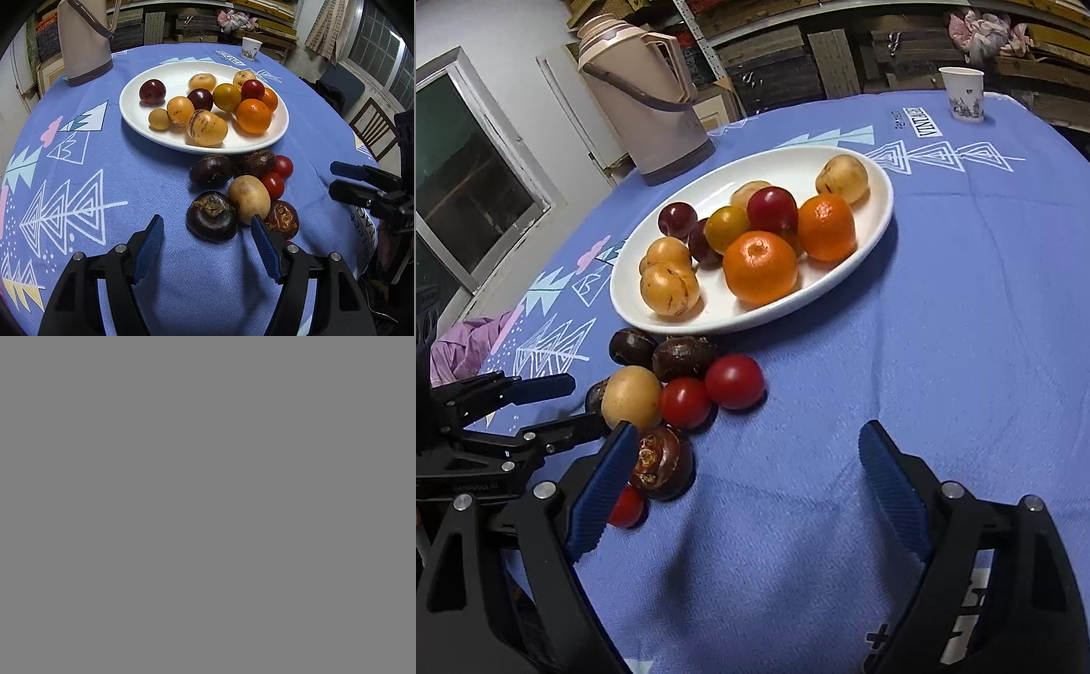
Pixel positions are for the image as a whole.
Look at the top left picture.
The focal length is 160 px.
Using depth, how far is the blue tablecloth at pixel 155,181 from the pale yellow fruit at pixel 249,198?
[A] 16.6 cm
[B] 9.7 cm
B
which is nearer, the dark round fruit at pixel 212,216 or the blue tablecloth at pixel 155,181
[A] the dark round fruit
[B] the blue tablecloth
A
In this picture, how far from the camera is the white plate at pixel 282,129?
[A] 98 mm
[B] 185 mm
B
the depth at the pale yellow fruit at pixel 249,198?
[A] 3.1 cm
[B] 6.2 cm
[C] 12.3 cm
C
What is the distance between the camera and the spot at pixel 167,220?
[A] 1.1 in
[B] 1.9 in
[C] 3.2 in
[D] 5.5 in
D
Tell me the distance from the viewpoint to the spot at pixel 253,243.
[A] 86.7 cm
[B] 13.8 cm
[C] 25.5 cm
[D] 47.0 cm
B
